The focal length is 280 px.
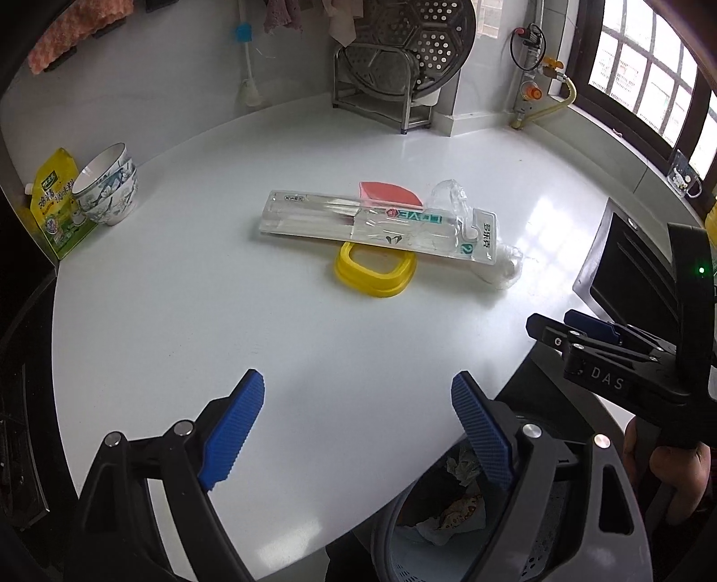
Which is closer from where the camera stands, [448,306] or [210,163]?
[448,306]

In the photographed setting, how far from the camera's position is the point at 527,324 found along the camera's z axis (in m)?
0.182

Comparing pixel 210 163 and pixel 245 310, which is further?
pixel 210 163

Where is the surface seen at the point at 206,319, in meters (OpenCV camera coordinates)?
(-0.138, 0.018, 0.222)

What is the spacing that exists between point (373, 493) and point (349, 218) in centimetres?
23.7

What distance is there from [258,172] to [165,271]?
0.198 meters

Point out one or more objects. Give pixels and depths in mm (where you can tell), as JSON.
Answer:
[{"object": "yellow ring-shaped lid", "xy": [373, 276]}, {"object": "crumpled clear bag", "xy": [504, 269]}, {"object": "yellow pouch", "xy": [56, 206]}, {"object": "clear plastic toothbrush package", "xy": [377, 224]}, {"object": "blue perforated bin", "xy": [448, 533]}, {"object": "steamer tray", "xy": [399, 68], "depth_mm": 347}]

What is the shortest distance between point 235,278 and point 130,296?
14.1cm

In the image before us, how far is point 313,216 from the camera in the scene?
0.264 metres

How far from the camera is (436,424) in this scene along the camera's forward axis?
181 millimetres

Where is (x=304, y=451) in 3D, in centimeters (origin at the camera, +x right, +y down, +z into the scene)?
(-3.8, 10.6, 16.8)

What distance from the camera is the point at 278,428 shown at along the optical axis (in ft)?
0.578

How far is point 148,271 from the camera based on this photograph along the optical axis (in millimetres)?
250

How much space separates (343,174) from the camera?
1.133ft

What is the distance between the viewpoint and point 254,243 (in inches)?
10.71

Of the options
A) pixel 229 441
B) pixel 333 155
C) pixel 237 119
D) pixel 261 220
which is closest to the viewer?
pixel 229 441

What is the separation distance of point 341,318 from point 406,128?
39.6cm

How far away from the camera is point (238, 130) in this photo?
427mm
